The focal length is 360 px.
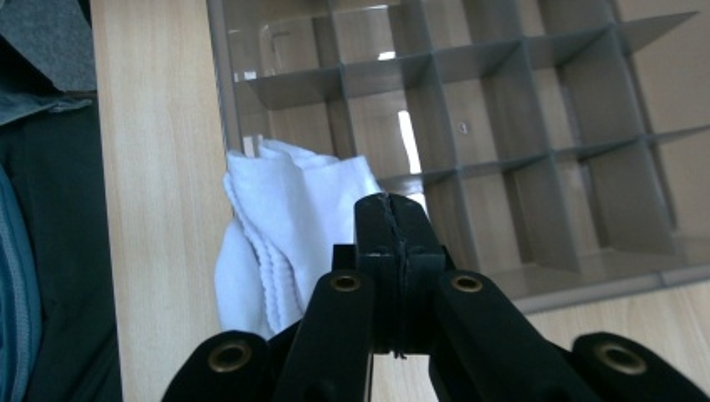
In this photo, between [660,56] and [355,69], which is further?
[660,56]

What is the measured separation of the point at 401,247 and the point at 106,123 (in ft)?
0.886

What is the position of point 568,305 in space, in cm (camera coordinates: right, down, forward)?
(10.7, 5.2, 18.0)

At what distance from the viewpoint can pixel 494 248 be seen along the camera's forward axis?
0.844 ft

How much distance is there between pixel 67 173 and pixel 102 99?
97 millimetres

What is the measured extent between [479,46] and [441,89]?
36 millimetres

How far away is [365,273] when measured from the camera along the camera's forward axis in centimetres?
7.6

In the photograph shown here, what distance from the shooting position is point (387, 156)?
0.263 meters

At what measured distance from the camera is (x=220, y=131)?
26.3cm

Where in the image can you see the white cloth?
(280, 226)

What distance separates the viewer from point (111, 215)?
25.5 centimetres

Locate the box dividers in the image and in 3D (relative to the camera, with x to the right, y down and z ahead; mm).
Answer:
(503, 126), at (110, -55, 266)

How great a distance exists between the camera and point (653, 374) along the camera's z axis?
0.168 ft

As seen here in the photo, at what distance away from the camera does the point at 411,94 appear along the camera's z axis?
269 millimetres

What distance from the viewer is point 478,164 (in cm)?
21.8

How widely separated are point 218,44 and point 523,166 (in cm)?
20.4

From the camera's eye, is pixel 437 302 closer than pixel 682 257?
Yes

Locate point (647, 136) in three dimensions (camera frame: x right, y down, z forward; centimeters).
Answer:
(17.9, -4.0, 22.0)
